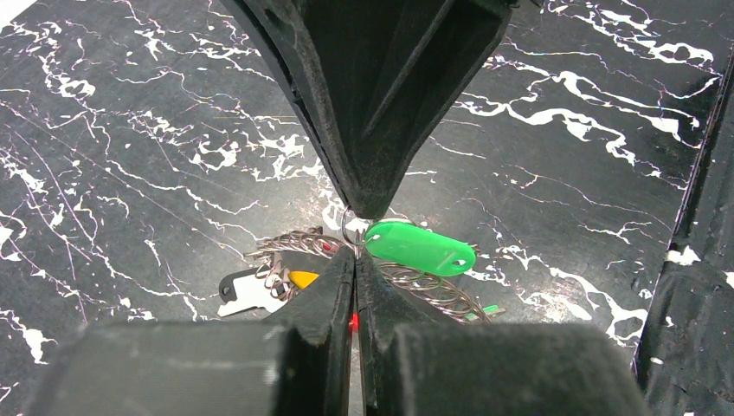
pixel column 665, row 382 / pixel column 36, row 224 distance (meters) ... 0.463
pixel column 553, row 337 distance from lens (meters) ... 0.032
distance camera to pixel column 369, row 100 (meters) ... 0.109
depth offset pixel column 544, row 47 relative to pixel column 371, row 200 (meters) ... 0.191
pixel column 683, row 38 range from camera (meters) ... 0.308
distance camera to pixel column 36, row 224 (meters) ... 0.309
camera depth of pixel column 665, row 382 (meters) ... 0.210
